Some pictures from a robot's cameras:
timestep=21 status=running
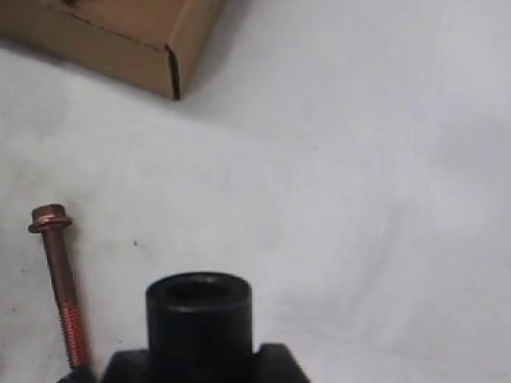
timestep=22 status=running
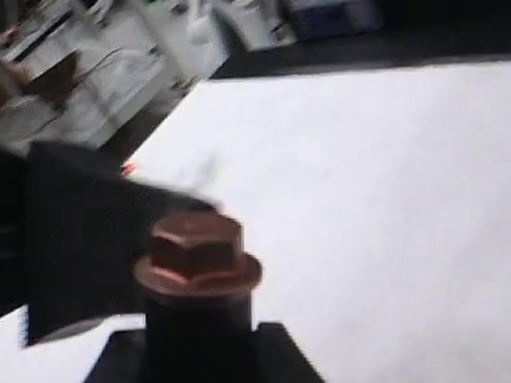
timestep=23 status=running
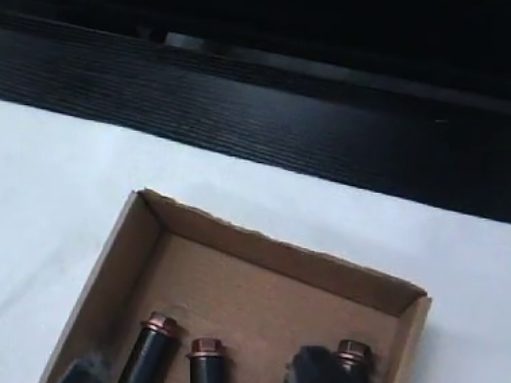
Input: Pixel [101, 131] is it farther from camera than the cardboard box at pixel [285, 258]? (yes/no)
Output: Yes
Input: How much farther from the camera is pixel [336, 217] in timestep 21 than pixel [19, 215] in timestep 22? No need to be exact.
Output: 0.13 m
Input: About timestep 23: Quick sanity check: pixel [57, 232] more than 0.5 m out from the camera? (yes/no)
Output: No
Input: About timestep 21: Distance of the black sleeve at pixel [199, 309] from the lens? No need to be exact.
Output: 0.10 m
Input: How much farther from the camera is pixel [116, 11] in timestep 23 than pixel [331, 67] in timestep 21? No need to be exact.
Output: 0.13 m
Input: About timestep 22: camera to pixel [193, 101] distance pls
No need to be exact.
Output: 0.99 m
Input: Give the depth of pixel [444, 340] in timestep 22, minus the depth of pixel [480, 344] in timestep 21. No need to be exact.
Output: 0.10 m
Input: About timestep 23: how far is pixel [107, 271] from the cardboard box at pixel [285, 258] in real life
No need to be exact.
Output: 0.09 m
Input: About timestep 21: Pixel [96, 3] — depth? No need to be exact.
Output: 0.35 m
